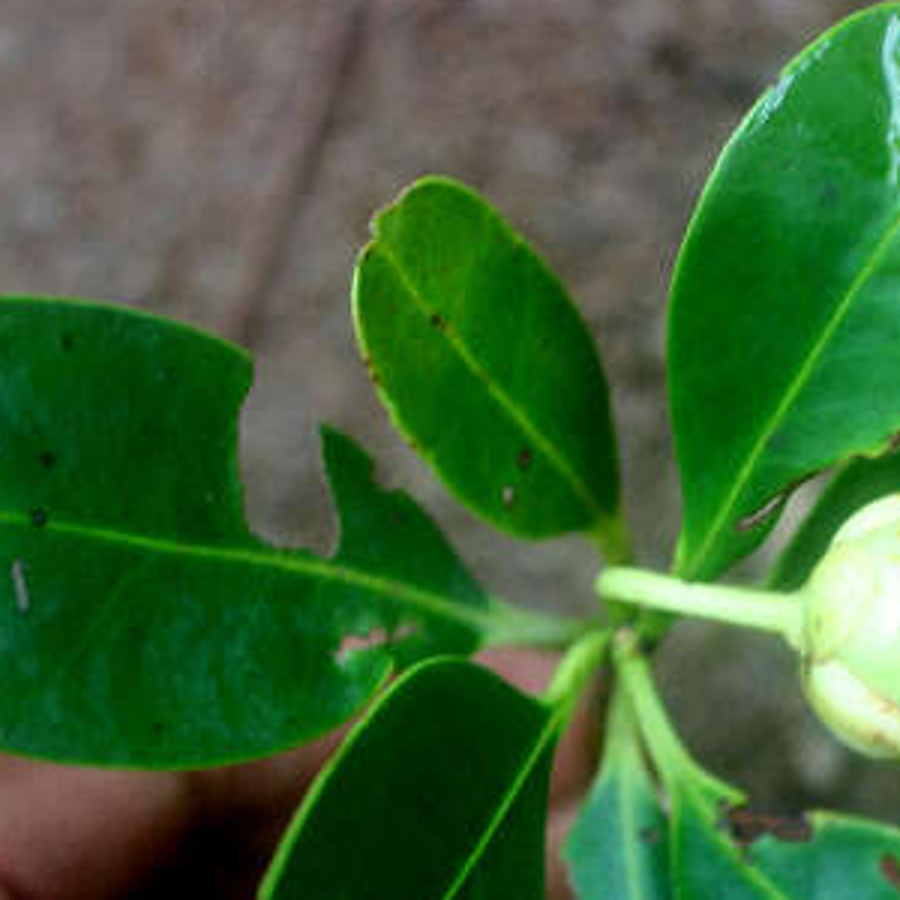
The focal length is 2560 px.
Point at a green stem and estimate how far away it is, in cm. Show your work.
Pixel: (706, 601)
Endpoints: (598, 580), (802, 619)
Apparent size = √((802 − 598)² + (619 − 580)²) = 208 px
Real size ≈ 2.1 cm
Distance = focal length × real size ÷ apparent size = 2560 × 2.1 ÷ 208 = 25.8 cm
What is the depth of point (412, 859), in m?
0.238
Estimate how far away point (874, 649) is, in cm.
23.9
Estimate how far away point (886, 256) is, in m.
0.255
